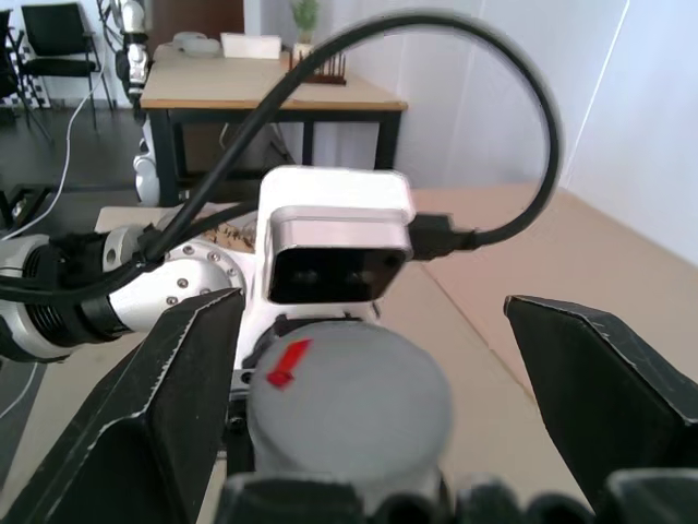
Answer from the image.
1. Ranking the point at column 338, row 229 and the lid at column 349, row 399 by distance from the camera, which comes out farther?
The point at column 338, row 229 is the more distant one.
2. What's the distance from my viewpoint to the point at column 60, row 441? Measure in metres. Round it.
That's 0.06 metres.
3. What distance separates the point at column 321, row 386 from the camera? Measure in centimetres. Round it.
11 centimetres, roughly.
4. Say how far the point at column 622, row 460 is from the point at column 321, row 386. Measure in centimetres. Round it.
I'd say 7 centimetres.
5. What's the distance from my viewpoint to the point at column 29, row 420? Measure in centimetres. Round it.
I'd estimate 31 centimetres.
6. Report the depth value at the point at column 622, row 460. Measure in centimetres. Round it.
About 7 centimetres.
